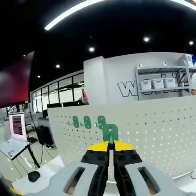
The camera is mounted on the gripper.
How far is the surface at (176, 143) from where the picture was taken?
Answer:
15.2 cm.
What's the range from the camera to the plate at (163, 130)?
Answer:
17.8 cm.
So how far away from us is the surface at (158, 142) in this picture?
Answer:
18.2 cm.
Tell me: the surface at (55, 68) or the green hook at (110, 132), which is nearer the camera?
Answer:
The green hook at (110, 132).
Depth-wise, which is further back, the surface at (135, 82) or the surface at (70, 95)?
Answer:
The surface at (70, 95).
